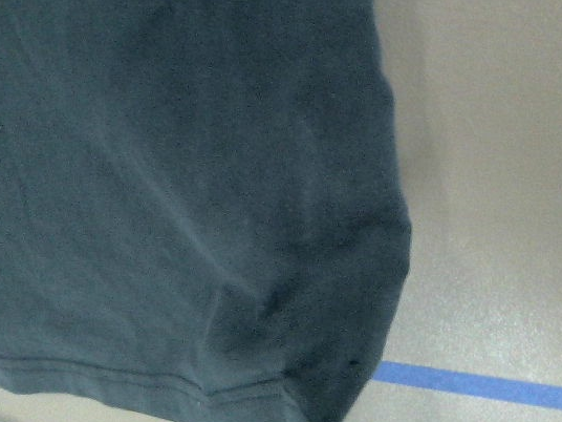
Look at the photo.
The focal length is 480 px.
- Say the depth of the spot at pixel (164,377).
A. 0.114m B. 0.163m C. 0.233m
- C.
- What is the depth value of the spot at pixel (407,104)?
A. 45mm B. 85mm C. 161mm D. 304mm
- C.
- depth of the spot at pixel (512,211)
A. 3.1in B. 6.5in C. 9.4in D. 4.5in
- B.
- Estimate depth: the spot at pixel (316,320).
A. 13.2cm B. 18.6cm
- B.
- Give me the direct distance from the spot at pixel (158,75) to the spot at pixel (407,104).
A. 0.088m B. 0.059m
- A.
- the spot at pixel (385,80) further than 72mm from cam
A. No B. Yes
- B.
